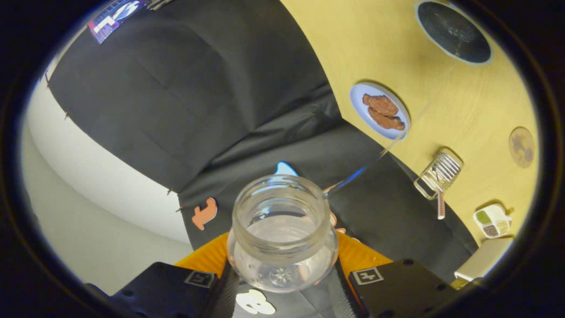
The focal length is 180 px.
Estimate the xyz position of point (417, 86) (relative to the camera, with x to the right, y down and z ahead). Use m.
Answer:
(0.259, -0.161, 0.236)

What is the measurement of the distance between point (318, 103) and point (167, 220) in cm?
250.4

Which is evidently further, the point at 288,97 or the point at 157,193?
the point at 157,193

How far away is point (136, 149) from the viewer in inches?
44.62

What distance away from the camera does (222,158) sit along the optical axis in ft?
4.093

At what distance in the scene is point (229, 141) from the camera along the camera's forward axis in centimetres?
121.2

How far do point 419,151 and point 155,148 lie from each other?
1.602m

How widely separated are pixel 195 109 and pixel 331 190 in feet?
3.180

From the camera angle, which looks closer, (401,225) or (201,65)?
(401,225)

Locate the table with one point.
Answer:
(367, 25)

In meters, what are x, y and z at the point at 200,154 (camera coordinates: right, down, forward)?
(-0.628, -0.039, 1.254)

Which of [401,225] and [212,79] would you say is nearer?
[401,225]

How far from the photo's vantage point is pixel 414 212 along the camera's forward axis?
0.502 metres

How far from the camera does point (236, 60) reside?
2.670 feet

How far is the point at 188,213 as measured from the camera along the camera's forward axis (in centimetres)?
126.3

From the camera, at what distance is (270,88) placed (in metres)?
0.991

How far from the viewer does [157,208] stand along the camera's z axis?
69.27 inches

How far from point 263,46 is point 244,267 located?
1.054 m
